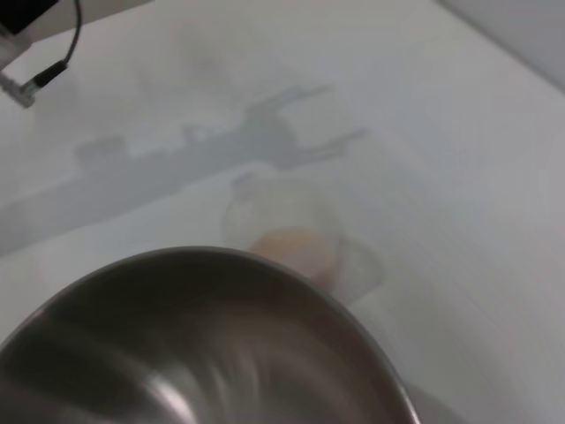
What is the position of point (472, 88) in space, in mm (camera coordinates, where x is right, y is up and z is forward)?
(179, 121, 523)

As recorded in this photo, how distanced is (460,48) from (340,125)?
16.6 centimetres

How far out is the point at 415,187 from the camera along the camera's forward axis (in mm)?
454

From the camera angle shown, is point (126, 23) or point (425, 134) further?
point (126, 23)

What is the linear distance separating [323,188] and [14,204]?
0.277 m

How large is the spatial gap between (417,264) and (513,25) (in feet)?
0.974

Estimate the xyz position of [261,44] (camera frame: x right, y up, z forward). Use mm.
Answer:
(-30, 186, 592)

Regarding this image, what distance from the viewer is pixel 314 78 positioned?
0.549 m

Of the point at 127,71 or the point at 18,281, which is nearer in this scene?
the point at 18,281

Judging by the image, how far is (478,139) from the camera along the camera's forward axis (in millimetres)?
483

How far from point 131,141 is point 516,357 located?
1.241ft

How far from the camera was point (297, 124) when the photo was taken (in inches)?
20.07

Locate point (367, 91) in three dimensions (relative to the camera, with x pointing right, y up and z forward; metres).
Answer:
(0.078, 0.121, 0.531)

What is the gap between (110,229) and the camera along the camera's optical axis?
453mm

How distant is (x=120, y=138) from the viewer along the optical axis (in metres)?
0.521

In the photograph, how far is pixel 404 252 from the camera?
41.7 centimetres

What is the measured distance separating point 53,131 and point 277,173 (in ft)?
0.777

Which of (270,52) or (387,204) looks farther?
(270,52)

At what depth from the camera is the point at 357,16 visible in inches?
24.01

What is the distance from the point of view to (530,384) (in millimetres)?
348

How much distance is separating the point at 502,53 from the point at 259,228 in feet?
1.051
